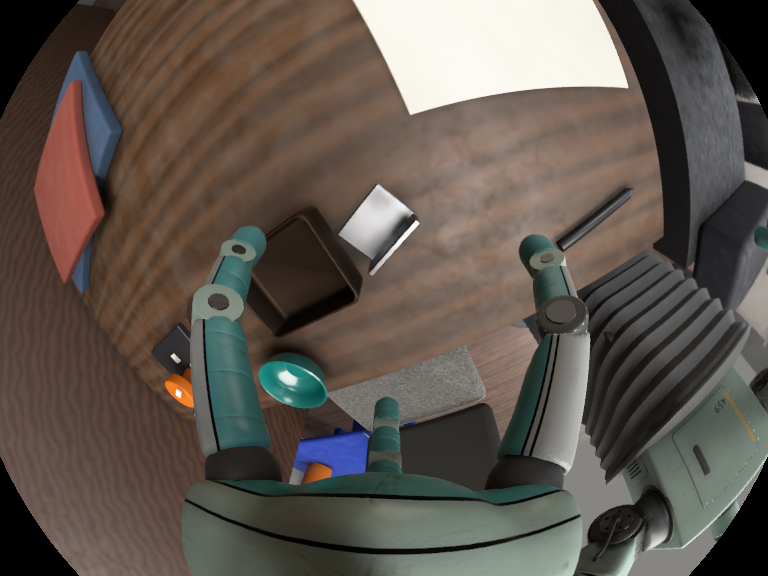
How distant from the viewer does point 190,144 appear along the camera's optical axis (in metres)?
0.213

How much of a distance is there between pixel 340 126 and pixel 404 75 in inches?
3.27

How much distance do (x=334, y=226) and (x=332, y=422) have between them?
6.206 feet

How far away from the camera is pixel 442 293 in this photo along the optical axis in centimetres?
30.3

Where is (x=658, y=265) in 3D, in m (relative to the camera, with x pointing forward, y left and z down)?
(0.281, -0.538, -0.044)

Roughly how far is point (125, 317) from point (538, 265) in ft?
2.396

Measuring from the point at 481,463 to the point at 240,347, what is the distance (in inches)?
32.60

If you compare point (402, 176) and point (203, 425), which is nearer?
point (203, 425)

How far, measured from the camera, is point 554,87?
0.554 feet

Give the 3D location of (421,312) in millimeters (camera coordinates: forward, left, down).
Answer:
(318, -48, 31)

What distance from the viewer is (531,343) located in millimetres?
1296

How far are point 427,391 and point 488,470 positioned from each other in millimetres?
338

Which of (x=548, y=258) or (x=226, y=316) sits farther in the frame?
(x=548, y=258)

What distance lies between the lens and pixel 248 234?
0.339 feet

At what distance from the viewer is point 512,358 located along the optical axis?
1.355m

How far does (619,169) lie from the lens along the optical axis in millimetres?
202

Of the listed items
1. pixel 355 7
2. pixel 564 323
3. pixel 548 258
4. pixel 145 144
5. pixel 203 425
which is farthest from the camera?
pixel 145 144

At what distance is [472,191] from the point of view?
0.794 ft

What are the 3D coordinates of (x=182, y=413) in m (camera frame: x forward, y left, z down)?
(0.554, 0.643, 0.401)

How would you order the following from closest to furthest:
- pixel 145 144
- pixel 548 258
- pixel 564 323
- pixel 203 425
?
pixel 203 425 < pixel 564 323 < pixel 548 258 < pixel 145 144

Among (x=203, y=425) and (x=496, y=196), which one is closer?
(x=203, y=425)

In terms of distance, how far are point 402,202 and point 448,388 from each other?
2.316 feet

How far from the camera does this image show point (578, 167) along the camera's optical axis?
213 mm
